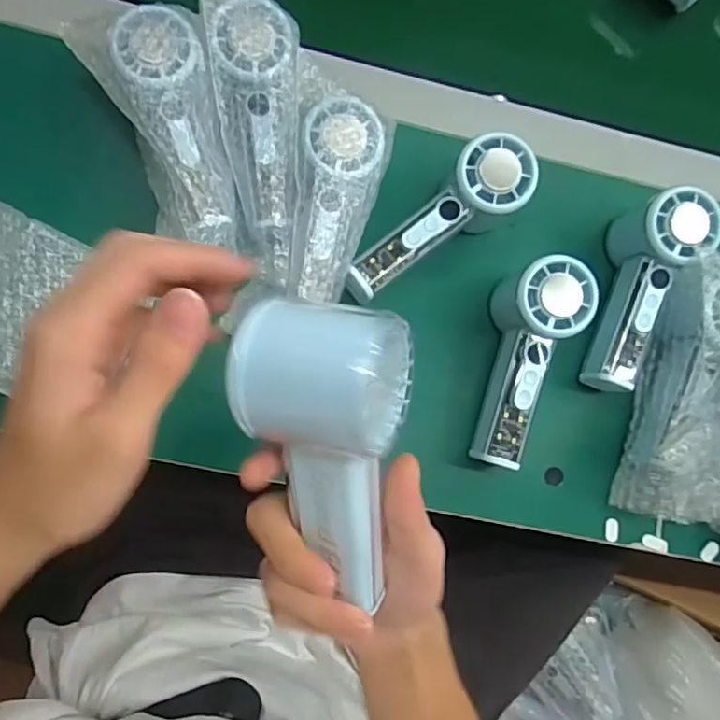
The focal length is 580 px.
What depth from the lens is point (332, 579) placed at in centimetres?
25.7

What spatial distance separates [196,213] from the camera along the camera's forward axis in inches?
15.24

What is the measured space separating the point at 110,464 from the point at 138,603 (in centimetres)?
31.0

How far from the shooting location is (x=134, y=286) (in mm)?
209

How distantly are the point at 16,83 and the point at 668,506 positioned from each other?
1.959 feet

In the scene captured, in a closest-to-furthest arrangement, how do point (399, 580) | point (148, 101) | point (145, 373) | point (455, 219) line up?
point (145, 373)
point (399, 580)
point (148, 101)
point (455, 219)

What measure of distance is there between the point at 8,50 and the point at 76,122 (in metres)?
0.07

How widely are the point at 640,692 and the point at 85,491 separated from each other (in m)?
0.81

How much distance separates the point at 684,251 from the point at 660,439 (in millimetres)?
138

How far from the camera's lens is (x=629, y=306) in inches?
18.10

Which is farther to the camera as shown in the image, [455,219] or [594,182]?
[594,182]

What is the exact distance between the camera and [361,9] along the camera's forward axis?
2.549 ft

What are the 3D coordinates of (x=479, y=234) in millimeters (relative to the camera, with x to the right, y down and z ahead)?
(93, -99, 490)

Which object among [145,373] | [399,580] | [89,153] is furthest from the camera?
[89,153]

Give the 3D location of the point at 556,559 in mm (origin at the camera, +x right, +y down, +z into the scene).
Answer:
(192, 202, 591)

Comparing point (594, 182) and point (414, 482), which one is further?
point (594, 182)

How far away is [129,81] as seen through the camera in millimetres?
374

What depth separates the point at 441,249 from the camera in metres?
0.49

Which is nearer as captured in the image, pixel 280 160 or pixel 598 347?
pixel 280 160

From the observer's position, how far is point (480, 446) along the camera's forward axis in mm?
436

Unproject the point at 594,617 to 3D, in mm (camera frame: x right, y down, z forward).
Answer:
(335, 378, 859)

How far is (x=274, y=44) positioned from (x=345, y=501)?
0.32 meters

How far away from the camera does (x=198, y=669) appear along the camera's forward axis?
15.43 inches
